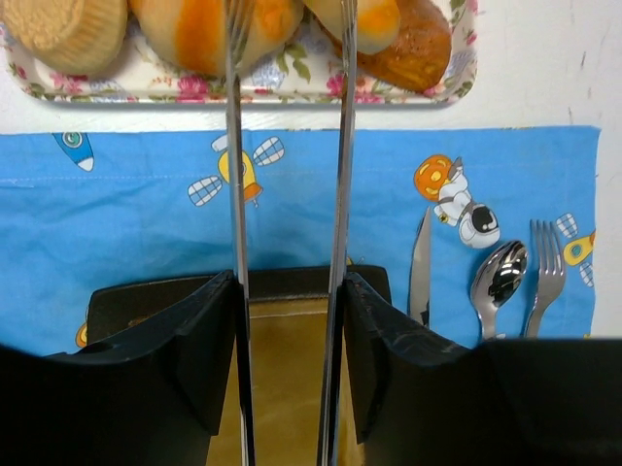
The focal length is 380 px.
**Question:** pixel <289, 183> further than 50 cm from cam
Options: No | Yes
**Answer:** No

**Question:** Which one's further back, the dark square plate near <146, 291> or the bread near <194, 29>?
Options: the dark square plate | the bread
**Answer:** the dark square plate

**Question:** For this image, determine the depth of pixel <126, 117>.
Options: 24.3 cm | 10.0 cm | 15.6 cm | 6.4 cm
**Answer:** 24.3 cm

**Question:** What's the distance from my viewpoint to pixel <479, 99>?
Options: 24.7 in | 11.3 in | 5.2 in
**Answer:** 11.3 in

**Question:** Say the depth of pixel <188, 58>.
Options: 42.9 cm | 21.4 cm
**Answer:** 21.4 cm

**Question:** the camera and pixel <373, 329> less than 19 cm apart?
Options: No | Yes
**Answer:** Yes

